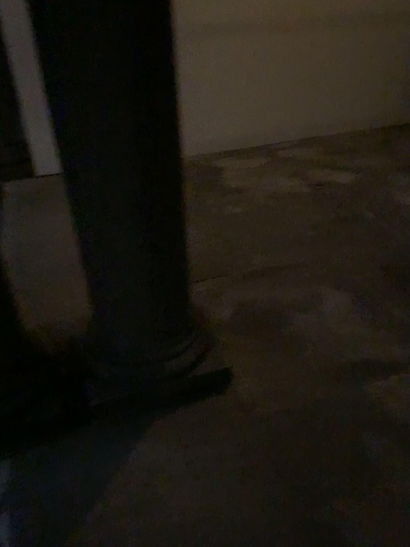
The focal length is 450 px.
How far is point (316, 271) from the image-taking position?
264 centimetres

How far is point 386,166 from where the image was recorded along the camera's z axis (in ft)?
13.0

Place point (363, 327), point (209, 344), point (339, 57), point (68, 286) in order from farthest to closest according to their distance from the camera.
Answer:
point (339, 57) → point (68, 286) → point (363, 327) → point (209, 344)

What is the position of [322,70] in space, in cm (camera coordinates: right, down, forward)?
(117, -195, 448)

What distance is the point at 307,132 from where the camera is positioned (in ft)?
15.6

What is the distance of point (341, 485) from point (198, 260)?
1544 mm

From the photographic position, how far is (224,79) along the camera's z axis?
4.21 metres

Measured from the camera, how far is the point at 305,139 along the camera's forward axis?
4.75 metres

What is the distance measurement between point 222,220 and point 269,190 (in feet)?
2.30

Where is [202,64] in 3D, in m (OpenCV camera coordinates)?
(-0.01, -1.82, 4.04)

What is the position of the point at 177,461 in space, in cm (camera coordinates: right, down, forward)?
(-10, 69, 162)

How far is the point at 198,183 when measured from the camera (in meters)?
3.86

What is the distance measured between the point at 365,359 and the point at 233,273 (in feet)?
3.03

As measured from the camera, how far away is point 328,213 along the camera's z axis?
10.7ft

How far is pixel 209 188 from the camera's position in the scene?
12.4ft

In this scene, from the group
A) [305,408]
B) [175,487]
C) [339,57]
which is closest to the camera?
[175,487]

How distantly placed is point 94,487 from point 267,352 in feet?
3.04

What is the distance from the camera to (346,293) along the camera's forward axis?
2.43 m

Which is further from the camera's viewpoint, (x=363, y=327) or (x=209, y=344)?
(x=363, y=327)

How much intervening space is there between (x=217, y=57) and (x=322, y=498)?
3.72 meters

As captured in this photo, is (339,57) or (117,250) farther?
(339,57)

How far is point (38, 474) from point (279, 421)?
905 millimetres
